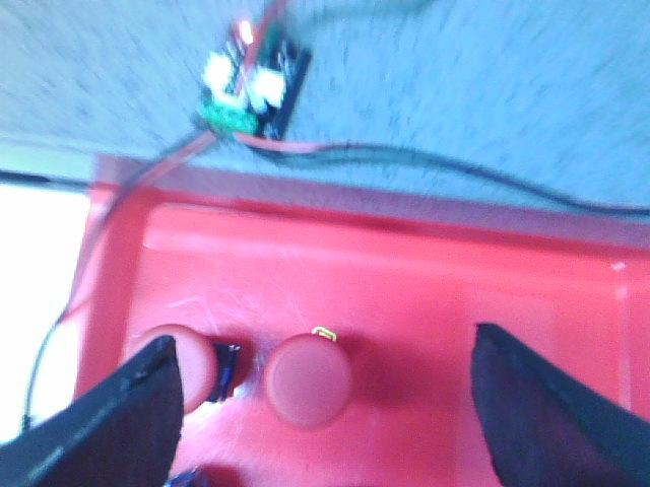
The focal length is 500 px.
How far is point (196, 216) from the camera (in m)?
0.290
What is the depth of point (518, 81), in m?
0.217
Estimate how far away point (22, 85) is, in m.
0.205
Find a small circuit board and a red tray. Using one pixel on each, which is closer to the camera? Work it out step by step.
Small circuit board: at (251, 100), depth ≈ 19.4 cm
Red tray: at (249, 273), depth ≈ 28.6 cm
Compare the depths: 19.4 < 28.6
Closer: small circuit board
